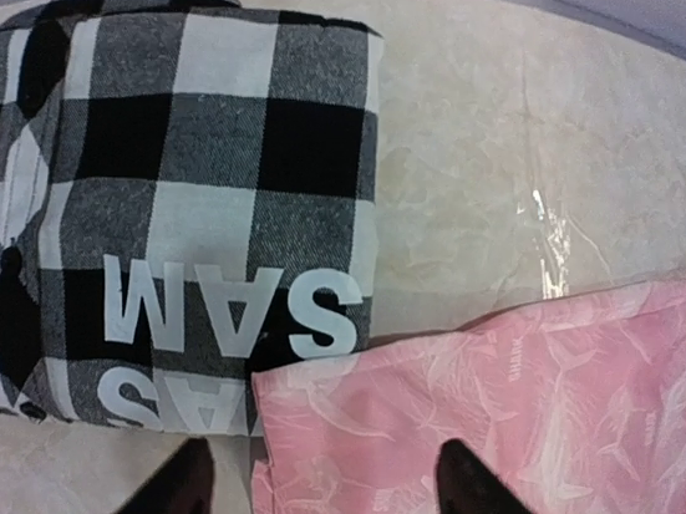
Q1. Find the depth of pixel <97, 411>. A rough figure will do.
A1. 15cm

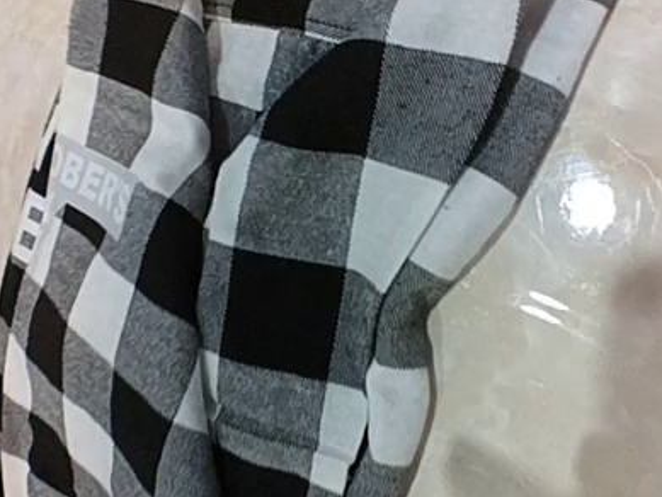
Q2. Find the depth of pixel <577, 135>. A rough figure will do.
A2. 17cm

